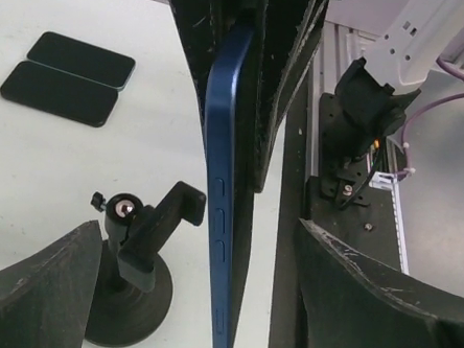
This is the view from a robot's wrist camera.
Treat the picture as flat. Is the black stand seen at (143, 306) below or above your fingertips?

below

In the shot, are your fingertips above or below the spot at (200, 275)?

above

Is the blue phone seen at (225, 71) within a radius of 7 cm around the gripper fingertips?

yes

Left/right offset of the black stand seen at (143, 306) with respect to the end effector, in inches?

left 2.2 in

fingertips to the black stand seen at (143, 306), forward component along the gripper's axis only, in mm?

77 mm

